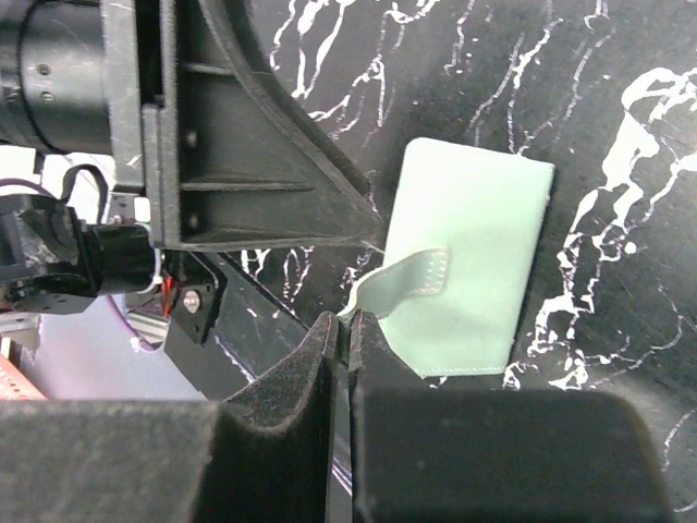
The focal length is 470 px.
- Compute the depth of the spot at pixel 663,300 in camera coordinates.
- 191 mm.
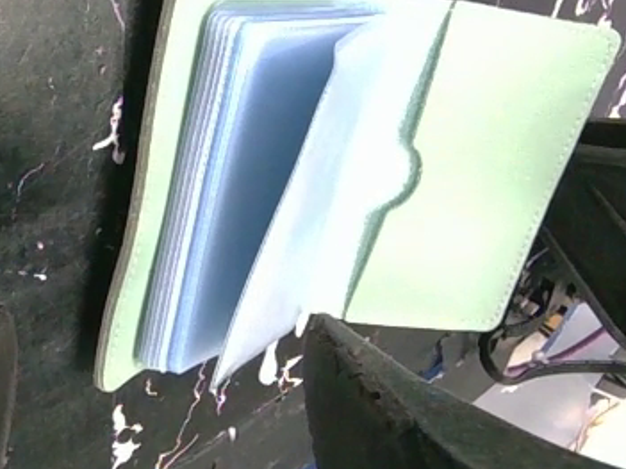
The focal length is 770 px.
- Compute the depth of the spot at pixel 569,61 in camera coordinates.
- 229 mm.
